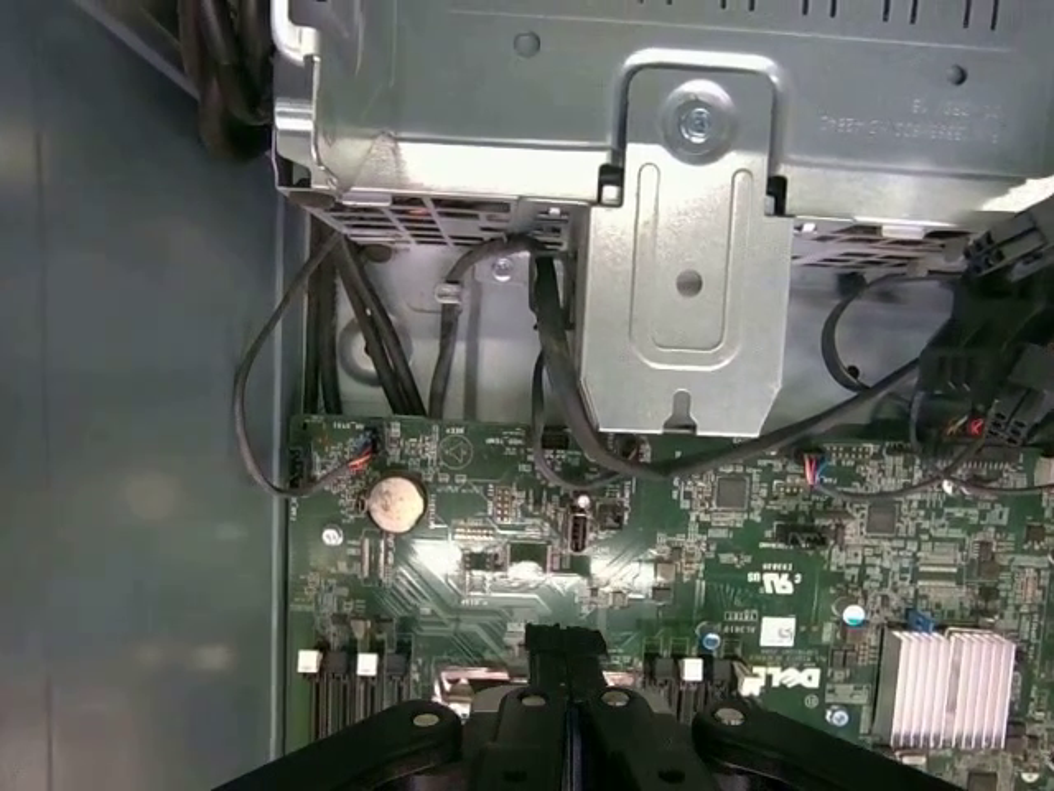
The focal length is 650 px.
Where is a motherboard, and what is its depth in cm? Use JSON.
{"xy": [730, 580], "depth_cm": 24.7}
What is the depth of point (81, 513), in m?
0.121
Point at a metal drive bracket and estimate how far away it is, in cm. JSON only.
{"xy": [685, 272], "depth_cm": 15.4}
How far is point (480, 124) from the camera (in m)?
0.150
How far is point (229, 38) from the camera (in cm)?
13.1
